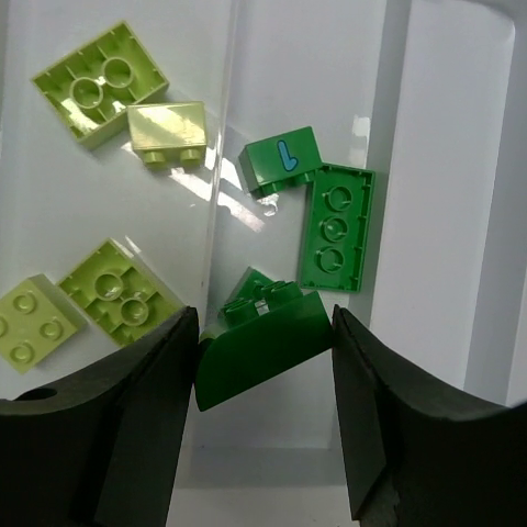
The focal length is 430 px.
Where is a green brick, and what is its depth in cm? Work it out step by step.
Location: (111, 74)
Opposite edges: (59, 116), (146, 54)
Apparent size = √((146 − 59)² + (116 − 54)²) = 107 px
Real size ≈ 4.6 cm
Distance from the camera = focal length × real size ÷ apparent size = 430 × 4.6 ÷ 107 = 18.5 cm
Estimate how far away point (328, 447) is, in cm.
24.4
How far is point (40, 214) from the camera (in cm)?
20.4
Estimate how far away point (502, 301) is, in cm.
23.3
